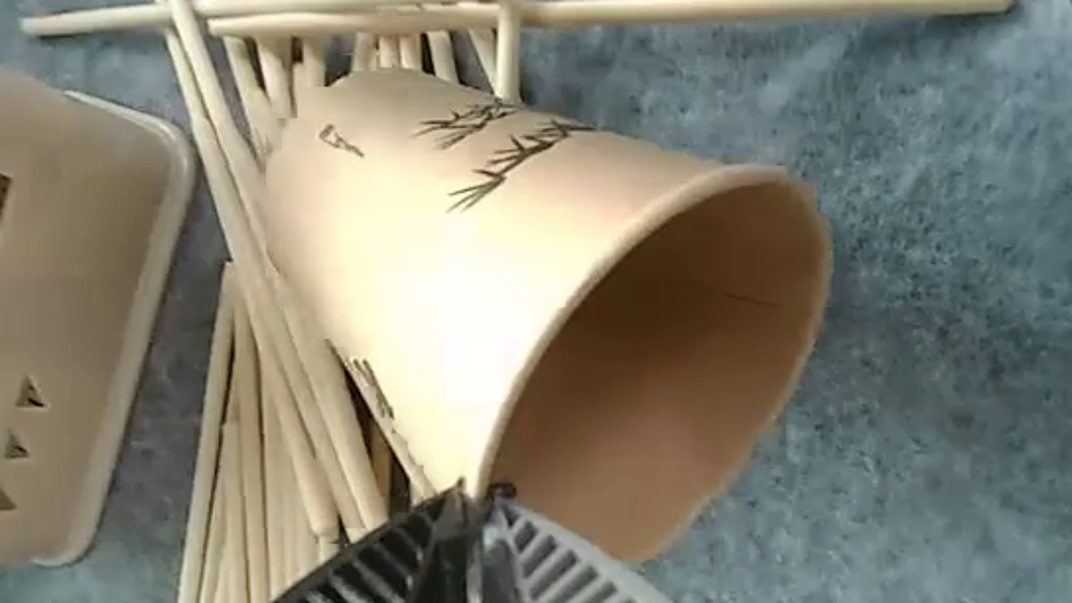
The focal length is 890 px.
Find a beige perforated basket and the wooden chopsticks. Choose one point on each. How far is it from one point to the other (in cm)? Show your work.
Beige perforated basket: pixel (52, 292), depth ≈ 23.9 cm
Wooden chopsticks: pixel (261, 320), depth ≈ 24.0 cm
Difference in the image plane ≈ 5.6 cm
Depth difference = 24.0 - 23.9 = 0.1 cm
Distance = √(difference in the image plane² + depth difference²) = √(5.6² + 0.1²) = 5.6 cm
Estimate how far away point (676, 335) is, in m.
0.176
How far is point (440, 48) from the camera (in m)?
0.227
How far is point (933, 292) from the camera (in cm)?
18.4
